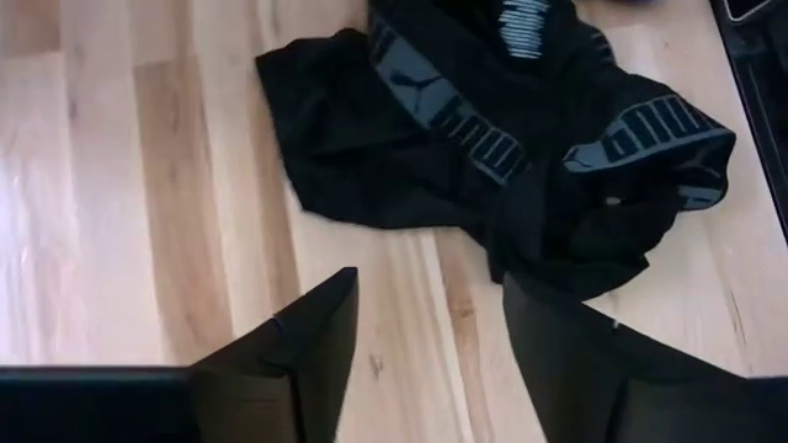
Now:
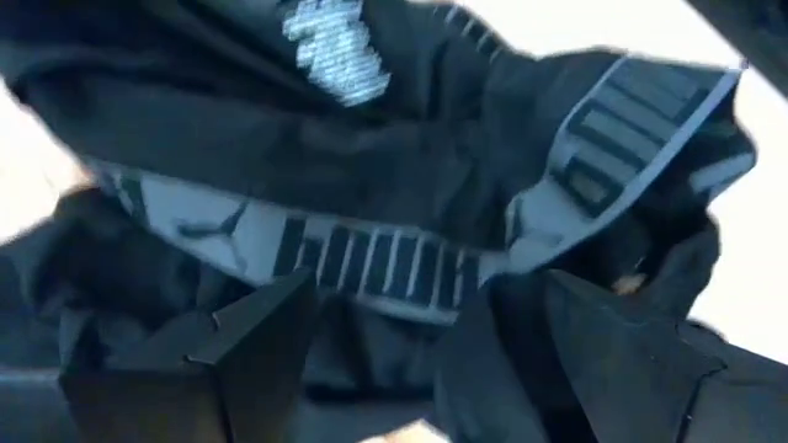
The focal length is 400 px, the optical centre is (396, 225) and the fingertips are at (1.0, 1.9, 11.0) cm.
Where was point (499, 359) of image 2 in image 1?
[536, 200]
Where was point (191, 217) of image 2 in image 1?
[404, 70]
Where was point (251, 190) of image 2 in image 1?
[445, 72]
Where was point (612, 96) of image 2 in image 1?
[654, 109]
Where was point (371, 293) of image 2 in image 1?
[475, 156]
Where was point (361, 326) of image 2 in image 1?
[464, 168]
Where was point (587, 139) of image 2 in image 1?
[628, 124]
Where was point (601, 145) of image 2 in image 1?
[633, 130]
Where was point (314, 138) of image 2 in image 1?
[489, 63]
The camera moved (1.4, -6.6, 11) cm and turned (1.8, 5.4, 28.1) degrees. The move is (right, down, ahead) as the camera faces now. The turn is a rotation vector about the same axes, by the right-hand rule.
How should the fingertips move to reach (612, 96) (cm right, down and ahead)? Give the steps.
In image 1: (654, 109)
Lens distortion: small
Without the rotation = (654, 109) rotated by (-1.8, -5.4, -28.1) degrees = (527, 34)
Parallax in x = 527 - 612 = -85 px
Pixels from centre = 527 - 396 = 131 px
Depth = (focal length × move right - pixels from centre × move ahead) / parallax = (400 × 1.4 - 131 × 11) / (-85) = (560 - 1441) / (-85) = -881 / (-85) = 10.4 cm
Right of the camera = (x - centre x) × depth / focal length = (612 - 396) × 10.4 / 400 = 5.6 cm
Down from the camera = (y - centre y) × depth / focal length = (96 - 225) × 10.4 / 400 = -3.4 cm
From the fingertips = (right, down, depth) - fingertips = (5.6, -3.4, 10.4) - (1.0, 1.9, 11.0) = (4.6, -5.3, -0.6) cm
Would the fingertips close on that exact spot? no
